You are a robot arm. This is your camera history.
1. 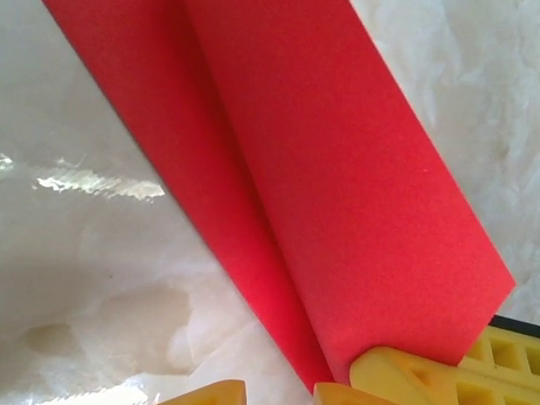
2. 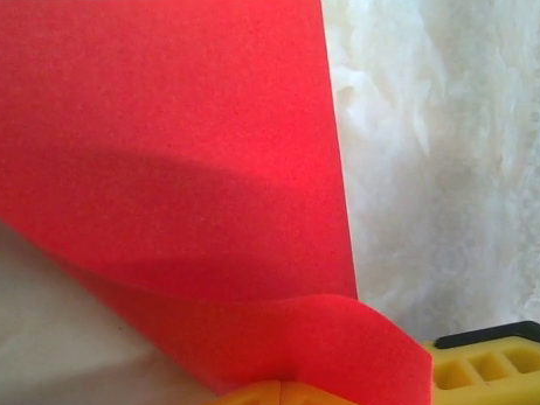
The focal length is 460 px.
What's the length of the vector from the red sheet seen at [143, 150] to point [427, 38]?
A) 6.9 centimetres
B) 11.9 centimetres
B) 11.9 centimetres
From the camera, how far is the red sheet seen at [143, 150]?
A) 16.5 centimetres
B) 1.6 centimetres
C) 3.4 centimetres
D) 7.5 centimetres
D) 7.5 centimetres
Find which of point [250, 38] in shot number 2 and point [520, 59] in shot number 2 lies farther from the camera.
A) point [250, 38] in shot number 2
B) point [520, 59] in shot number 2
B) point [520, 59] in shot number 2
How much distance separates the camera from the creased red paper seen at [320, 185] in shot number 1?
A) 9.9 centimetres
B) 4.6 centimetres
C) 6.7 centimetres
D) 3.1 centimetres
A) 9.9 centimetres
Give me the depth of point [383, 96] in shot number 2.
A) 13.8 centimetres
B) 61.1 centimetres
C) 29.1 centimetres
A) 13.8 centimetres
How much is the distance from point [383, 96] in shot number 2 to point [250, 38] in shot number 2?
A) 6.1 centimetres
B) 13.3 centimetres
A) 6.1 centimetres
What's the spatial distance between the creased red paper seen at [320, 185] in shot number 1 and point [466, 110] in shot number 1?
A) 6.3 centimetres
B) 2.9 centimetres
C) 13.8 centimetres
C) 13.8 centimetres
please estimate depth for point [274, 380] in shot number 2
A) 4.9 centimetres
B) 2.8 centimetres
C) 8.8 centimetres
C) 8.8 centimetres
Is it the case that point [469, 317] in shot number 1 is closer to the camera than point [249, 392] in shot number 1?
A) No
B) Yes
B) Yes
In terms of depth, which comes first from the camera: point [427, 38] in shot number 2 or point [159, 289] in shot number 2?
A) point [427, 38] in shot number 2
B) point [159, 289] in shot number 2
B) point [159, 289] in shot number 2
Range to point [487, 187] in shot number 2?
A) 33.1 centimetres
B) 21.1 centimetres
B) 21.1 centimetres
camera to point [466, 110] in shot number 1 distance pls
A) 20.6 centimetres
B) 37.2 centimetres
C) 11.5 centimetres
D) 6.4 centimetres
A) 20.6 centimetres
